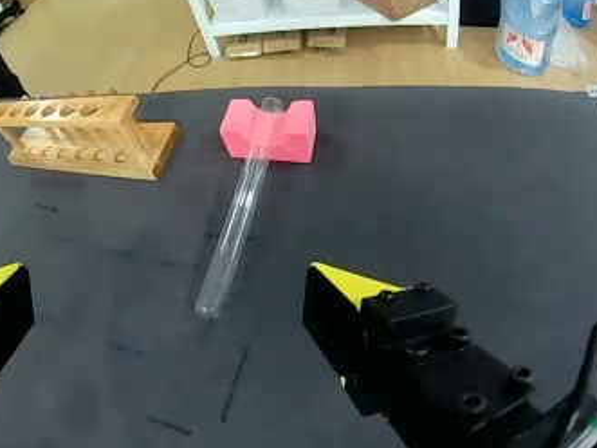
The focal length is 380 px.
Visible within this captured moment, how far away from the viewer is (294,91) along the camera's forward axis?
0.40 meters

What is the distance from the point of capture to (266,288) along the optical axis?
0.29 metres

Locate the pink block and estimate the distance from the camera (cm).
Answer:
[267, 129], 33.8 cm

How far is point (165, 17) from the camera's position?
2.00m

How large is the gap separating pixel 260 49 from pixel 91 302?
156.8 centimetres

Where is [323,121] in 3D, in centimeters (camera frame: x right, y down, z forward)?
(2.7, -9.9, 37.1)

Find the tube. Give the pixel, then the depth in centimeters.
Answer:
[233,232], 30.5 centimeters

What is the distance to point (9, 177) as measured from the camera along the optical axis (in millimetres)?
386

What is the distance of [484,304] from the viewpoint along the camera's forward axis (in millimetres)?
266

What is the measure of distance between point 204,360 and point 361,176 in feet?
0.65

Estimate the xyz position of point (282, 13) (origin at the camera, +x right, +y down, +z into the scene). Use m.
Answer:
(-0.030, -0.891, 1.471)

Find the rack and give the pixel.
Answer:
[78,132]

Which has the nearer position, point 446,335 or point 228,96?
point 446,335

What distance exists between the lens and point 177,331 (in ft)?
0.93

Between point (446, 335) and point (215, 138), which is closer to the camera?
point (446, 335)

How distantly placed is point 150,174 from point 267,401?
0.789ft

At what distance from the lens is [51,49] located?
2.09 m

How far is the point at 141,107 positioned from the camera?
16.52 inches

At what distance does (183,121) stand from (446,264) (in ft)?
1.01

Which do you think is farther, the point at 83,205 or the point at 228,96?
the point at 228,96
